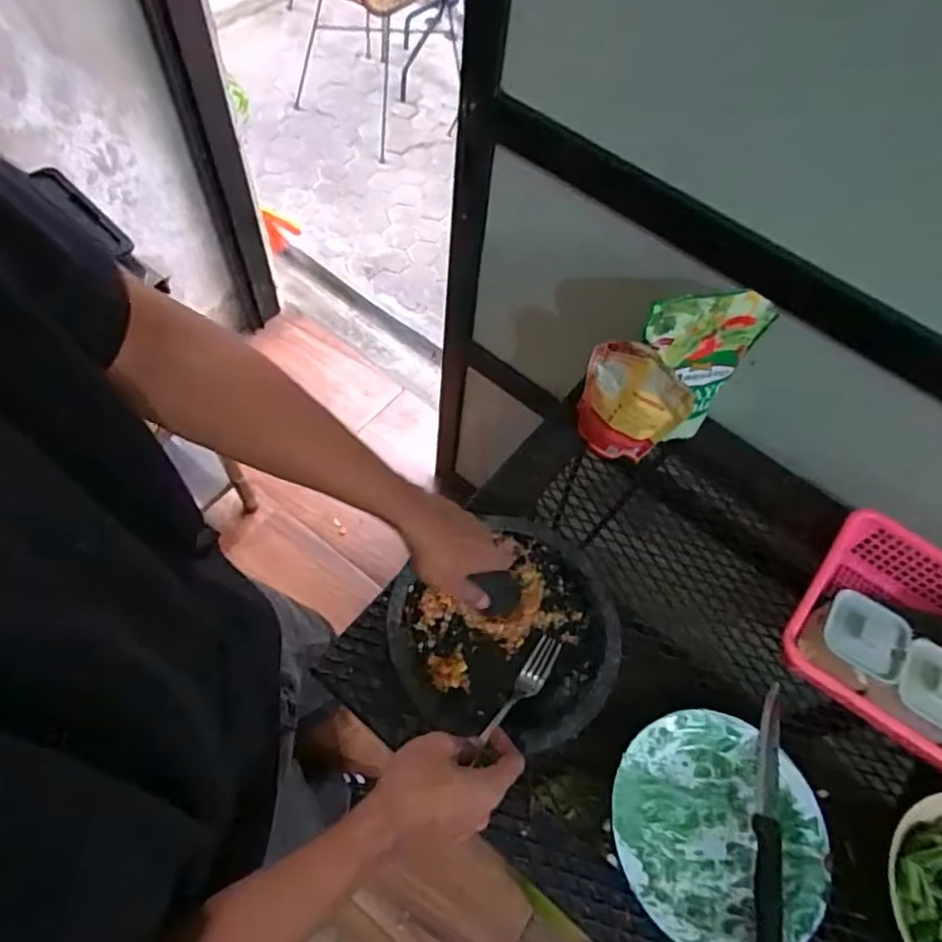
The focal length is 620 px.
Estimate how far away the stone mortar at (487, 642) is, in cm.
64.6
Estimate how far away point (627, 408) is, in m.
0.739
